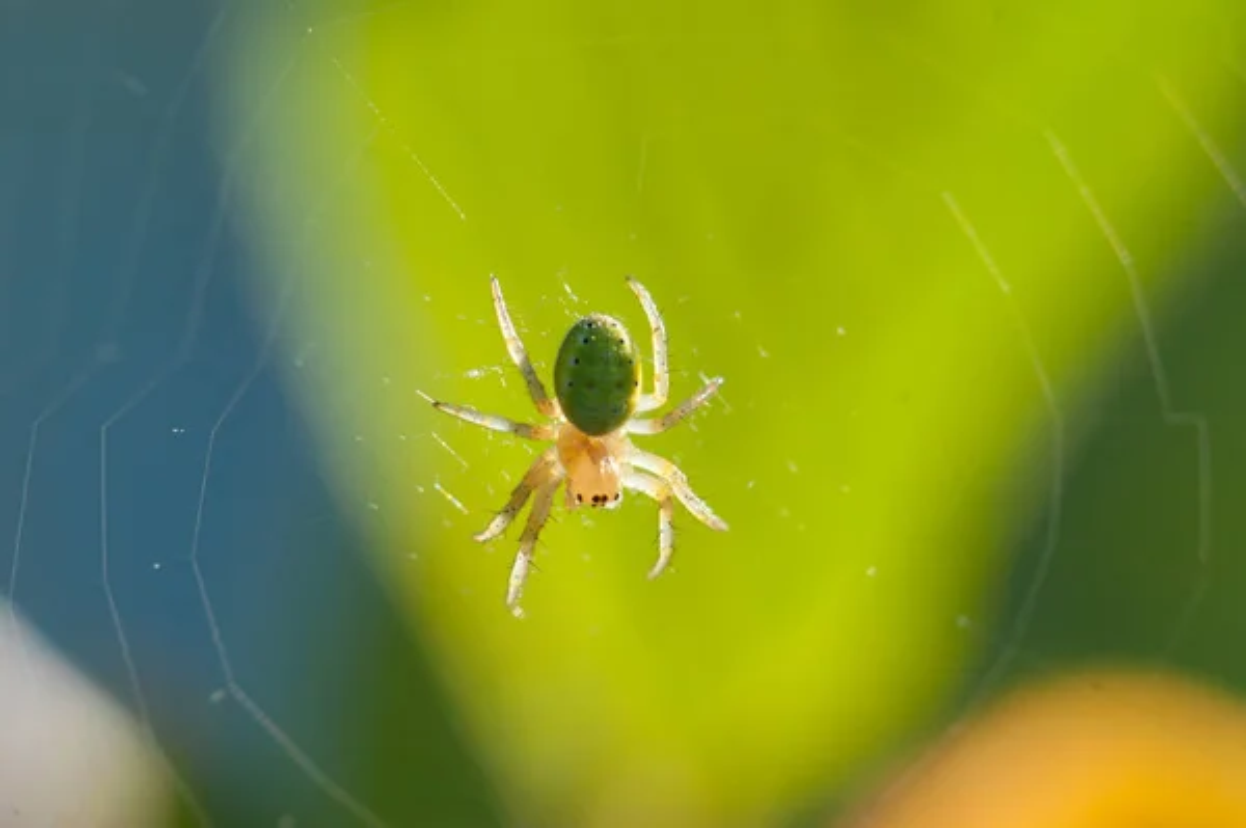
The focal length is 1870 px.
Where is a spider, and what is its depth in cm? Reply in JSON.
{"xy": [592, 430], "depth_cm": 6.4}
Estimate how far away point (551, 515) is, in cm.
6.7
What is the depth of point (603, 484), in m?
0.067
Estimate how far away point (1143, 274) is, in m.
0.061
